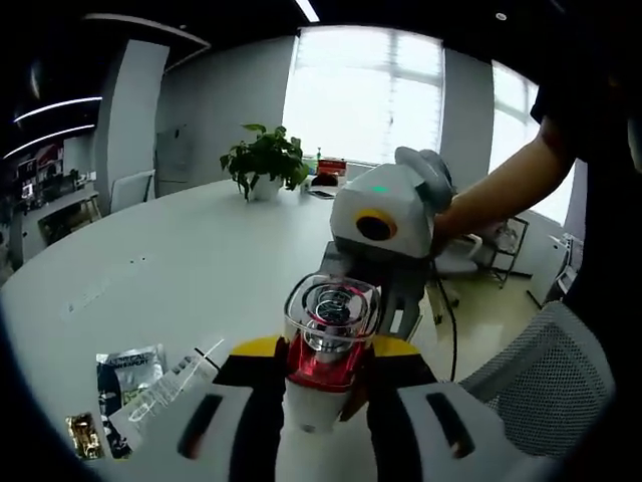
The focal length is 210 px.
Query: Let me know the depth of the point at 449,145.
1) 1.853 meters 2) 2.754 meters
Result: 1
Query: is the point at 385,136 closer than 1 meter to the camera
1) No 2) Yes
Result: 1
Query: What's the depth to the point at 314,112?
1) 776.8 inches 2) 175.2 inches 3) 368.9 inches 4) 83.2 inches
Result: 4
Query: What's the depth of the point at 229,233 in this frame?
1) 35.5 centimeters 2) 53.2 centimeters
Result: 2
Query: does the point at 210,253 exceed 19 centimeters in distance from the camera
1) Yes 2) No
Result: 1
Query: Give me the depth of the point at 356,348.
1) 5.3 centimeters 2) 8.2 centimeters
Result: 2
